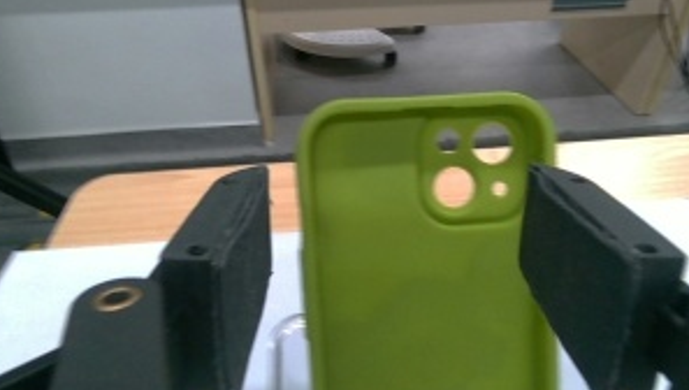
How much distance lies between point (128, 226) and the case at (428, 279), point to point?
Straight line: 243 mm.
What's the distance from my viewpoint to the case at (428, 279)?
That's 157 mm.
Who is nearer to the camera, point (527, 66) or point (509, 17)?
That's point (509, 17).
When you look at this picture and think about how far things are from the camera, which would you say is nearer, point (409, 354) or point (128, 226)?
That's point (409, 354).
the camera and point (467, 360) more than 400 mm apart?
No
